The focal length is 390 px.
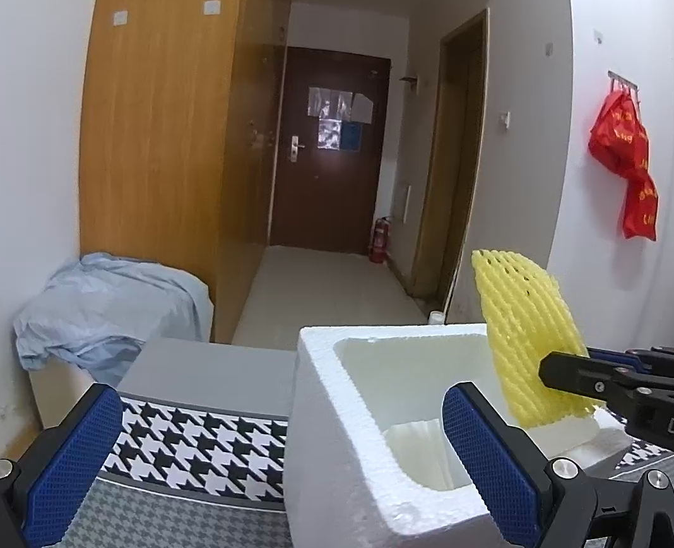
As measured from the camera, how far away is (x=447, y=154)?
106.39 inches

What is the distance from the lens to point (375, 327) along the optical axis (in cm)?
29.0

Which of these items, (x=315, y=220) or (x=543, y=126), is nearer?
(x=543, y=126)

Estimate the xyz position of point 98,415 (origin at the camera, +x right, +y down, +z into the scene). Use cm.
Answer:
(-6.3, 3.9, 8.6)

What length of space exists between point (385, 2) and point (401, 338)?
12.540 ft

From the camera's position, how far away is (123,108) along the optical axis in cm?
117.5

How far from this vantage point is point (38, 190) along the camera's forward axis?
97.5cm

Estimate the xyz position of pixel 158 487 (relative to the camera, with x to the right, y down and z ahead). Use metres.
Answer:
(-0.152, 0.192, 0.281)

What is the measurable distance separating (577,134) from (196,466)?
62.65 inches

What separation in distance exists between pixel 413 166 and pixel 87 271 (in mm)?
2772

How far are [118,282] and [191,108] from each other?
669 mm

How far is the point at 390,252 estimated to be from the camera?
3811 mm

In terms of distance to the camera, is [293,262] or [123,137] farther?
[293,262]

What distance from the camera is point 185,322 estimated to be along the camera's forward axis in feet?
4.03

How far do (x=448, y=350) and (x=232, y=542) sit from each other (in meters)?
0.23

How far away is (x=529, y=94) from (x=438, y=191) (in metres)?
1.32

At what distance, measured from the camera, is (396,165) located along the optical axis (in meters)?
3.84

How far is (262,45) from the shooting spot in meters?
1.85

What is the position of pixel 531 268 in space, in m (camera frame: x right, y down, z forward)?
(0.123, -0.003, 0.223)

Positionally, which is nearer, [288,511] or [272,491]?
[288,511]

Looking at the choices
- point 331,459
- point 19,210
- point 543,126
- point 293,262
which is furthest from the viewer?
point 293,262

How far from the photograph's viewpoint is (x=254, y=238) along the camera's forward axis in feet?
8.51

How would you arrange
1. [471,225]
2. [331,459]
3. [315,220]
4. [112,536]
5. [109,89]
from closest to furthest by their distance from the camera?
[331,459] → [112,536] → [109,89] → [471,225] → [315,220]
